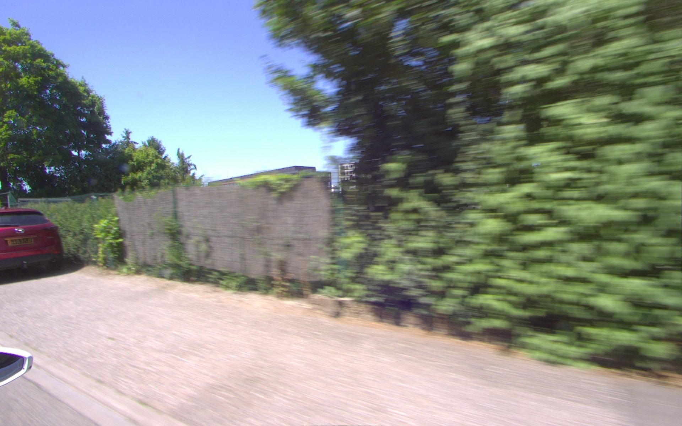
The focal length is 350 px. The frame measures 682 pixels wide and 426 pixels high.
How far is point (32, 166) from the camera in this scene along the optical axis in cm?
2787

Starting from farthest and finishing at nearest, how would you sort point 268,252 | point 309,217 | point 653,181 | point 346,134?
point 268,252, point 309,217, point 346,134, point 653,181

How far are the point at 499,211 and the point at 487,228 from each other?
0.22 meters

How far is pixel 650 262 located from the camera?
2.63 metres

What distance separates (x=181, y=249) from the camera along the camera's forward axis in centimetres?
667

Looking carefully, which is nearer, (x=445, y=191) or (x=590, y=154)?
(x=590, y=154)

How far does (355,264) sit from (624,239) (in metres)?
2.50

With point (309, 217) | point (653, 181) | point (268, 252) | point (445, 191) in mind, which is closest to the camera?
point (653, 181)

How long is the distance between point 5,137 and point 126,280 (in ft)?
95.4

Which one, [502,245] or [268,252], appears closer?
[502,245]

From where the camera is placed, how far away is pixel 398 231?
12.9 feet

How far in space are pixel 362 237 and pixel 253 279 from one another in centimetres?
225

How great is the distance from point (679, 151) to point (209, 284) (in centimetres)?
647

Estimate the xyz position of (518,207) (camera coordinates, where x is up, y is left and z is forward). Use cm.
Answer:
(10, -153, 301)

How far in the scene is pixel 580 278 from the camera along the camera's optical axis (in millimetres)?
2834

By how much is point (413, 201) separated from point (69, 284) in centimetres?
746

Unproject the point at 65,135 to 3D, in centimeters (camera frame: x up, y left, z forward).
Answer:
(610, 2092, 2642)

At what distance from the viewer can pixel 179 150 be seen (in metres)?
50.0

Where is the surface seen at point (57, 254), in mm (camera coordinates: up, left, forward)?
(-830, 7032, 8622)

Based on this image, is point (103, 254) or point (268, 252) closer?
point (268, 252)

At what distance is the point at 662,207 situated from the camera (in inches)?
103

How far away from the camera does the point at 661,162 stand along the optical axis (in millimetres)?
2573

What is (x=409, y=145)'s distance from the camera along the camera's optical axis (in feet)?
11.9
